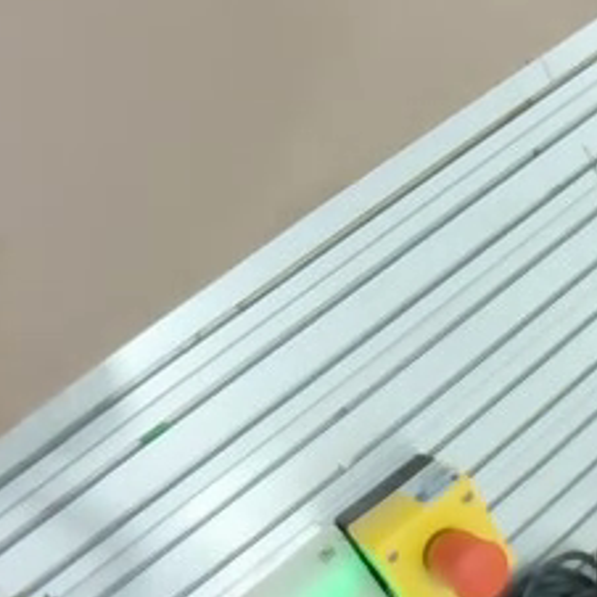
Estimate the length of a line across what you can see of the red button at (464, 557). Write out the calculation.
True size ≈ 5.1 cm
Edges: (437, 533), (502, 591)
Apparent size = √((502 − 437)² + (591 − 533)²) = 87 px
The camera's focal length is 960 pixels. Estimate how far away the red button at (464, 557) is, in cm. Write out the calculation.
Depth = focal length × true size ÷ apparent size = 960 × 5.1 ÷ 87 = 56.3 cm
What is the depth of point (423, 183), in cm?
59.2
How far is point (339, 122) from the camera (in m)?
0.418
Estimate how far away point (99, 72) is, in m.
0.375
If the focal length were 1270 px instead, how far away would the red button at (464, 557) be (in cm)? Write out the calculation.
Depth = focal length × true size ÷ apparent size = 1270 × 5.1 ÷ 87 = 74.4 cm
